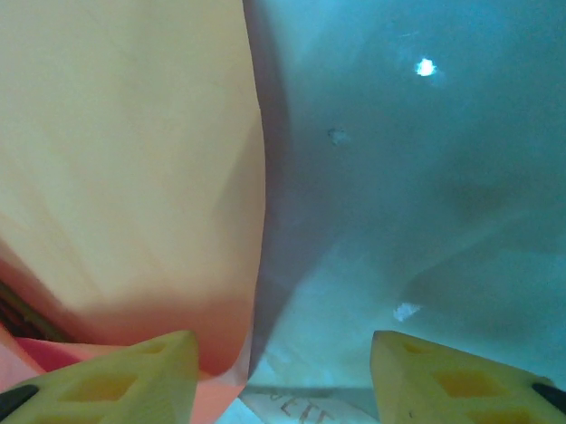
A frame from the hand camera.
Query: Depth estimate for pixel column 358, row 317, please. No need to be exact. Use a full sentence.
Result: Seen from the camera, pixel column 358, row 317 lies at a depth of 0.11 m.
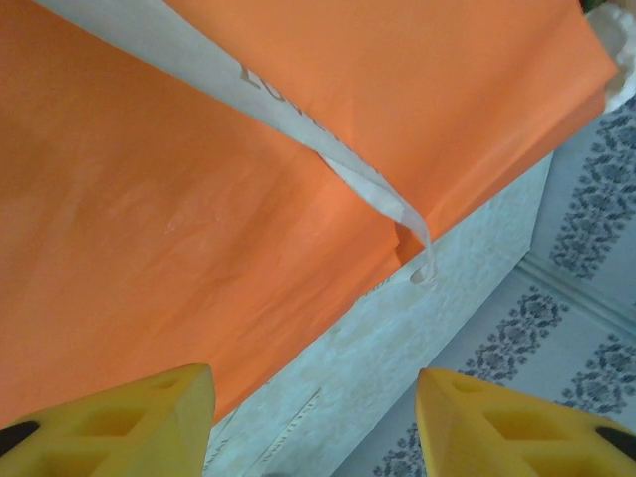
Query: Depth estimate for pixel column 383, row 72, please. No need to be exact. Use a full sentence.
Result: Seen from the camera, pixel column 383, row 72 lies at a depth of 0.14 m.
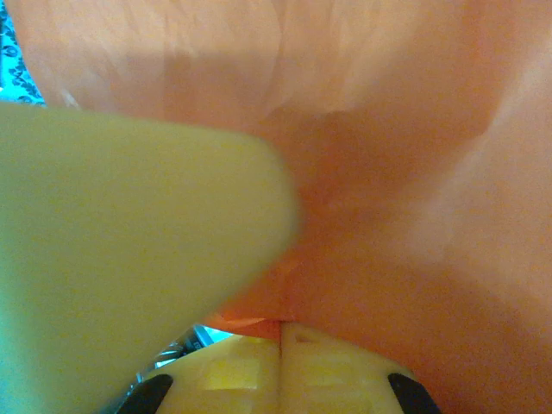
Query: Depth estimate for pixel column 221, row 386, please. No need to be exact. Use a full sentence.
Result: Seen from the camera, pixel column 221, row 386 lies at a depth of 0.06 m.
